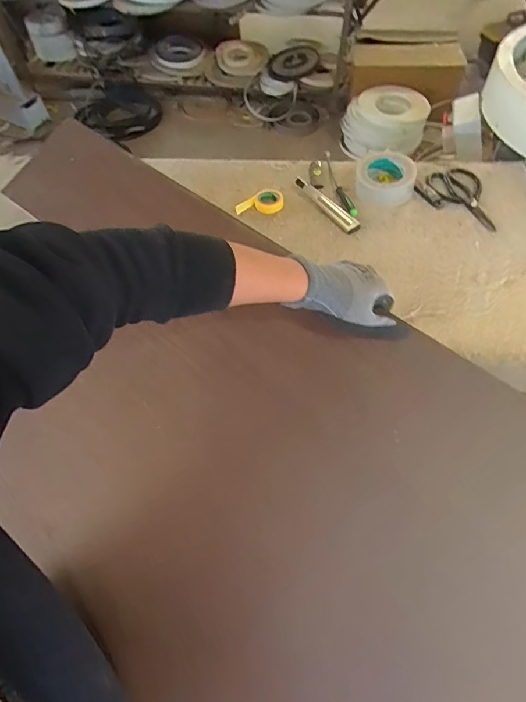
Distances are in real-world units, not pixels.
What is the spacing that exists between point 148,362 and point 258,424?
174 millimetres

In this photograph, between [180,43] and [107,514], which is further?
[180,43]

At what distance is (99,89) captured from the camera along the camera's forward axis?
2.343 metres

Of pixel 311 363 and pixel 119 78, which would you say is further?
pixel 119 78

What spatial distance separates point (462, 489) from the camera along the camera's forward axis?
23.40 inches

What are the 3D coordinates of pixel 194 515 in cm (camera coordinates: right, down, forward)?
(-9.2, 22.2, 57.9)

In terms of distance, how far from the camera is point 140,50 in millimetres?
2340

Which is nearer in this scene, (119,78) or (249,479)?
(249,479)

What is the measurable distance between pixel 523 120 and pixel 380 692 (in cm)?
119.5

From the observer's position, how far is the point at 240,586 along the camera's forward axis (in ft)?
1.915

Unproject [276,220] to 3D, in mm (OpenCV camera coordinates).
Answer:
(27, -257, 848)

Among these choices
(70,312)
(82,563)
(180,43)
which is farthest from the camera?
(180,43)

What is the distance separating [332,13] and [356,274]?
251.4 centimetres

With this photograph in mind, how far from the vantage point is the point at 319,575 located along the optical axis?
599mm

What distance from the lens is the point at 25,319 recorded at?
0.892 ft

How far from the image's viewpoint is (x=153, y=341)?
0.593 metres

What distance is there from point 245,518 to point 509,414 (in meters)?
0.379

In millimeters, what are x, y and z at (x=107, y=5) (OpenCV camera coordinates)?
(-729, -1617, 2011)

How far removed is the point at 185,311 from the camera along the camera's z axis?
41.8cm

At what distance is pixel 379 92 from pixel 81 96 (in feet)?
5.303

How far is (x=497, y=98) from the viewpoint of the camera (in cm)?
104.6

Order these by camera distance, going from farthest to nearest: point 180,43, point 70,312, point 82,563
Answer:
1. point 180,43
2. point 82,563
3. point 70,312

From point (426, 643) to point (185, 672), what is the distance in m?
0.312
